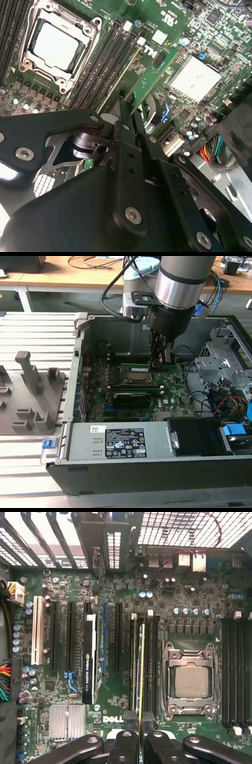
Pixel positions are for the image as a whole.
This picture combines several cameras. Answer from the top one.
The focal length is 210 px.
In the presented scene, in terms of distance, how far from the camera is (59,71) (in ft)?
0.803

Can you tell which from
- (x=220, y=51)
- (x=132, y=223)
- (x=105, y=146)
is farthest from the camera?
(x=220, y=51)

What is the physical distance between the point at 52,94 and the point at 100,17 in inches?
4.44

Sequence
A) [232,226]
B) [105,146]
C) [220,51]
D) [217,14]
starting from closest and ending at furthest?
[232,226]
[105,146]
[217,14]
[220,51]

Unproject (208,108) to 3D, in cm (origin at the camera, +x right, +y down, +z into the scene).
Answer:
(10.8, -2.3, 27.9)

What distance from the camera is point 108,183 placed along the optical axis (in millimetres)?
81

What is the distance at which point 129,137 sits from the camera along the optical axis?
119 millimetres

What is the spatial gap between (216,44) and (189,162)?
0.169 metres

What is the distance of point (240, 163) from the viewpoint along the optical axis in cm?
21.3

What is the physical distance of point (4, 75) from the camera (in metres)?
0.253

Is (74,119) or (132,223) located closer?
(132,223)

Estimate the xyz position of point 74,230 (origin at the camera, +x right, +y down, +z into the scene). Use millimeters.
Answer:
(-15, 31, 60)

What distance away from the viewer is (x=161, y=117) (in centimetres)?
21.1

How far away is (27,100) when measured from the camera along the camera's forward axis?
273 mm

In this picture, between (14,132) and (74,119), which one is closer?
(14,132)

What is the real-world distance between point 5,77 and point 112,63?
14.0cm

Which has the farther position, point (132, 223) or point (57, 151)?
point (57, 151)

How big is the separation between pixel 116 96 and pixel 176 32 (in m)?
0.102

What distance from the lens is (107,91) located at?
0.865ft

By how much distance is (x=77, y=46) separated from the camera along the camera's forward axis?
230mm

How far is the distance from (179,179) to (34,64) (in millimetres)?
222

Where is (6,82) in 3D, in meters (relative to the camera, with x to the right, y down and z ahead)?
(-0.156, -0.056, 0.259)

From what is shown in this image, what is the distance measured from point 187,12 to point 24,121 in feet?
0.680
